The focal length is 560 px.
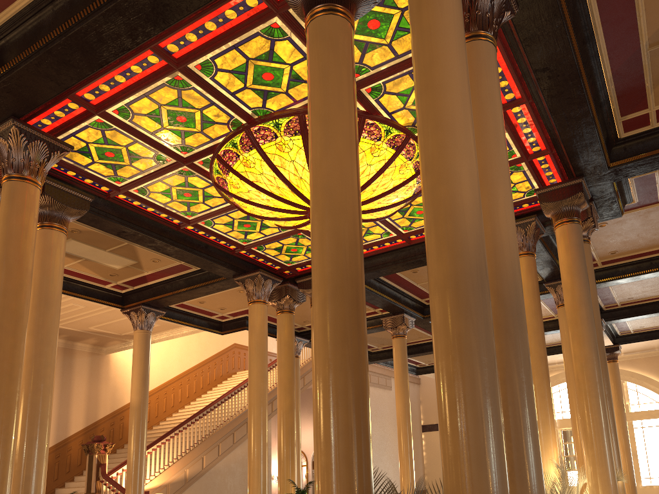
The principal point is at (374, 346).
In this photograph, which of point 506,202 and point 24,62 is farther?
point 24,62

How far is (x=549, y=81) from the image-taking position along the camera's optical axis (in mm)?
5673

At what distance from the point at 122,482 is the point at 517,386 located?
36.6ft

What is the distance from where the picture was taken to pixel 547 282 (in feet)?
38.8

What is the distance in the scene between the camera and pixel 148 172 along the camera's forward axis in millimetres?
7378

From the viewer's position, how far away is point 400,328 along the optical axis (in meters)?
13.5

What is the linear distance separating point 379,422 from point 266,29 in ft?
62.5

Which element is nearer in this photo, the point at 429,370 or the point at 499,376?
the point at 499,376

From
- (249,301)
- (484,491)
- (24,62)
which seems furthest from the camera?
(249,301)

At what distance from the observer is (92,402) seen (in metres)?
16.2

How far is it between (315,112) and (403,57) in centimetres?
230

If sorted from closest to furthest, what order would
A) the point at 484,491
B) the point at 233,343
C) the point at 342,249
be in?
the point at 484,491 → the point at 342,249 → the point at 233,343

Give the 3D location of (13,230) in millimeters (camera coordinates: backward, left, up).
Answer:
(-5719, 3700, 1187)

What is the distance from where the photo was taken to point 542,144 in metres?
7.29

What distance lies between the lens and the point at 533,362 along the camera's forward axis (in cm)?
842

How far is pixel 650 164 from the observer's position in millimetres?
7401

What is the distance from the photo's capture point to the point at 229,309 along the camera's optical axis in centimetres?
1340

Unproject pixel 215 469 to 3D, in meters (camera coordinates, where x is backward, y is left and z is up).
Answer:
(-14.85, 4.16, -3.27)

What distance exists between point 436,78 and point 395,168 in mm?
3693

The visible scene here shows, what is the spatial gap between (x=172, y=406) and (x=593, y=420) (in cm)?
1499

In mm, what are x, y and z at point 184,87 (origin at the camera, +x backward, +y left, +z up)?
(-5860, 2020, 2712)

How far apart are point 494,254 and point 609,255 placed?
854cm

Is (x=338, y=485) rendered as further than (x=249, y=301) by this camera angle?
No
